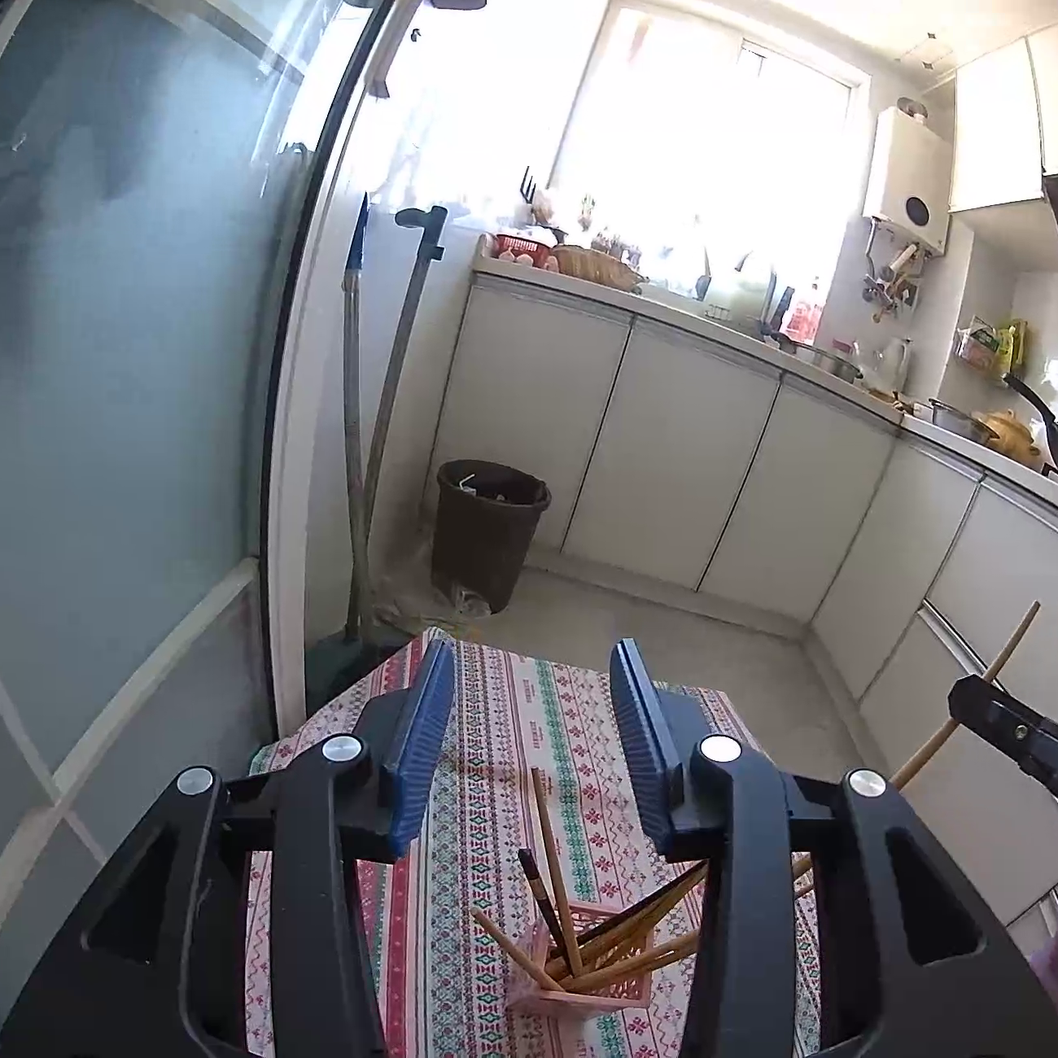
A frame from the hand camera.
Looking at the dark waste bin at (484,531), how wide is it?
21.2 cm.
Calculate the distance from the cloth at (552,710) to the pink basket at (583,912).
25.4 cm.
How far back from the lens is the dark waste bin at (484,531)?
104.3 cm.
What's the camera depth reading for the cloth at (552,710)?
56.2 cm.
